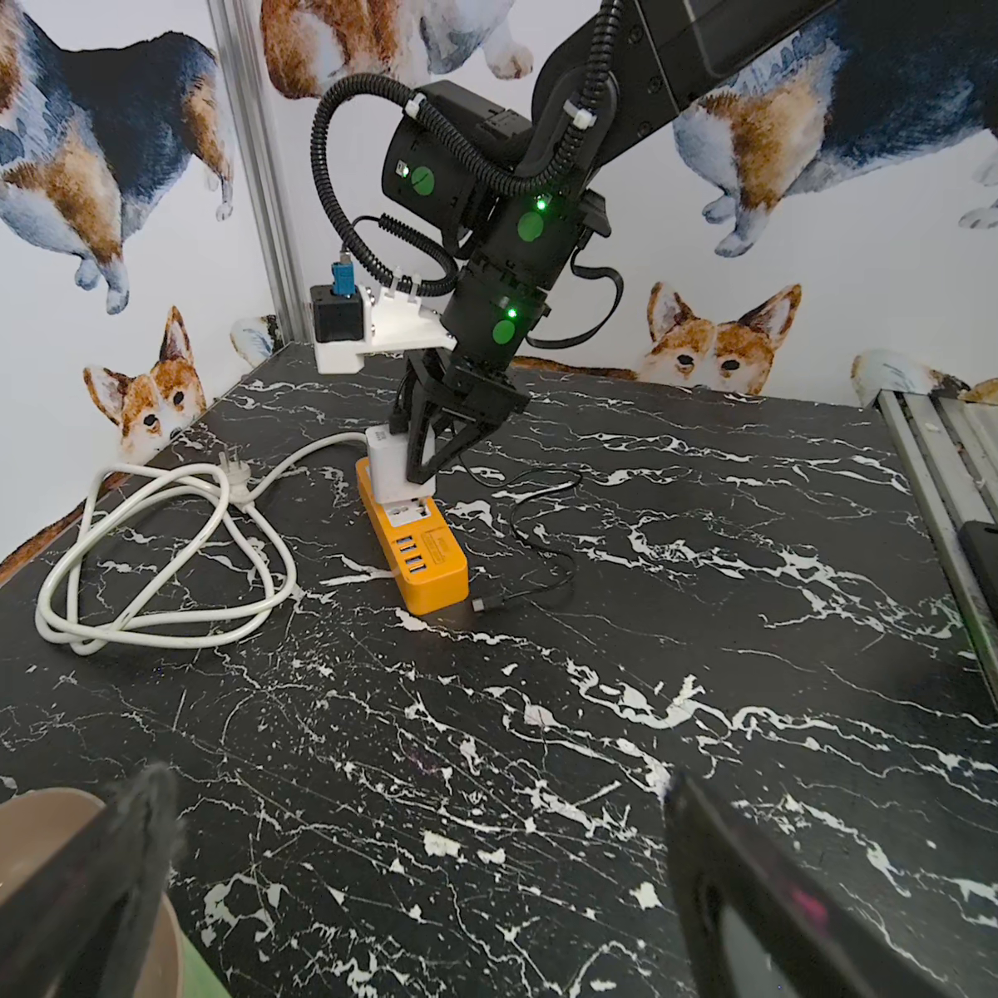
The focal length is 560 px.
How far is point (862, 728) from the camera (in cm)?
33.0
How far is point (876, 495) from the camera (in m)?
0.478
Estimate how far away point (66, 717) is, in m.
0.377
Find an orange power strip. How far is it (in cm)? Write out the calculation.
Position in the image: (423, 552)
Edge pixels: (381, 543), (442, 517)
Size in the image = √((442 − 381)² + (543 − 517)²) = 66 px
True size ≈ 5.1 cm
Distance = focal length × true size ÷ size in the image = 560 × 5.1 ÷ 66 = 43.3 cm
